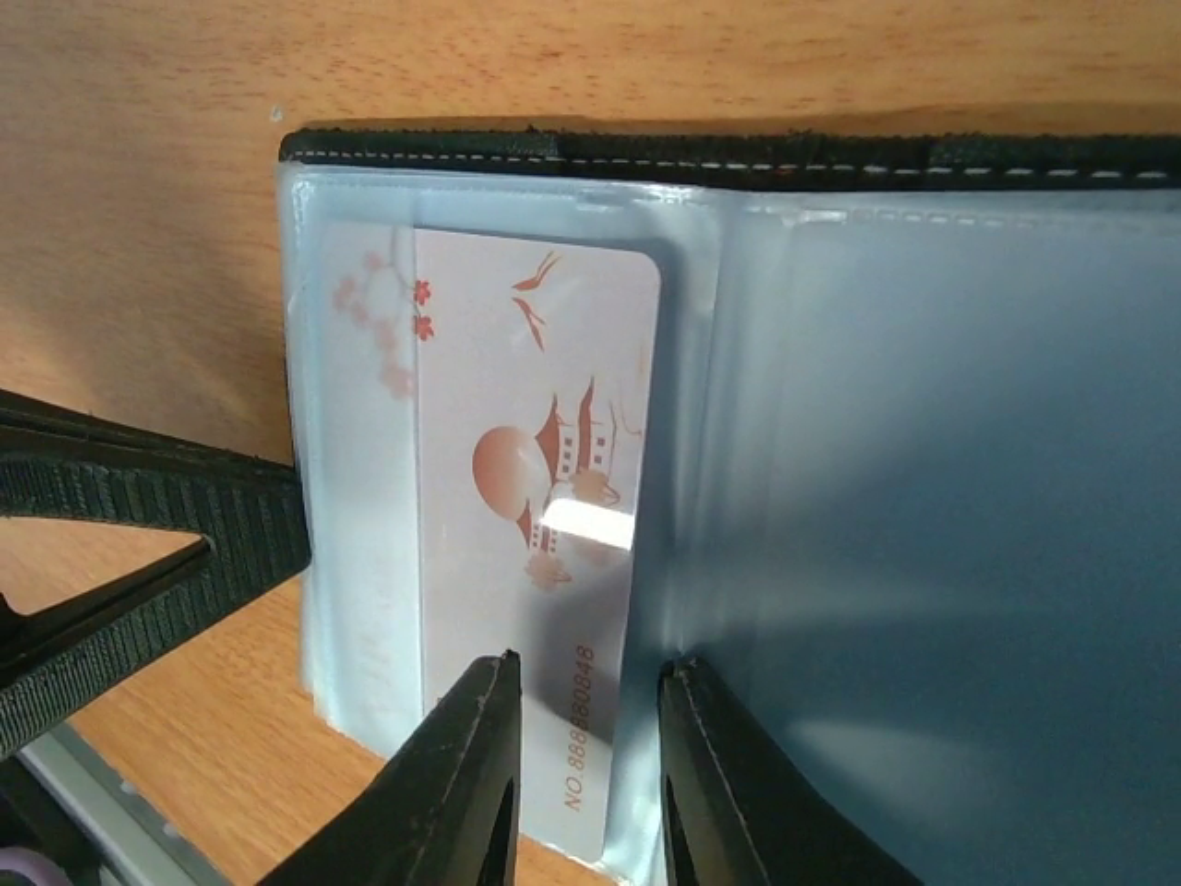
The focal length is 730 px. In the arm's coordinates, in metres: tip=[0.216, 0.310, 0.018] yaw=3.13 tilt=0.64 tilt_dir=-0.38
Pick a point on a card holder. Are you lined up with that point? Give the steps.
Card holder: pixel (908, 521)
Spot straight below the gripper: (590, 695)
Gap right in the image: about 0.036 m
Gap up in the image: about 0.030 m
Image right, in the arm's axes = (cos(yaw), sin(yaw)) = (cos(3.13), sin(3.13)) = (-1.000, 0.012)
Image up, in the arm's axes = (-sin(yaw), cos(yaw)) = (-0.012, -1.000)
Move = gap right * image right + gap up * image up = 0.036 * (-1.000, 0.012) + 0.030 * (-0.012, -1.000) = (-0.036, -0.030) m
Target = tip + move = (0.216, 0.310) + (-0.036, -0.030) = (0.180, 0.280) m
Distance to move = sqrt((-0.036)^2 + (-0.030)^2) = 0.047 m
Lined up (within 0.02 m)? 0.047 >= 0.02, so no
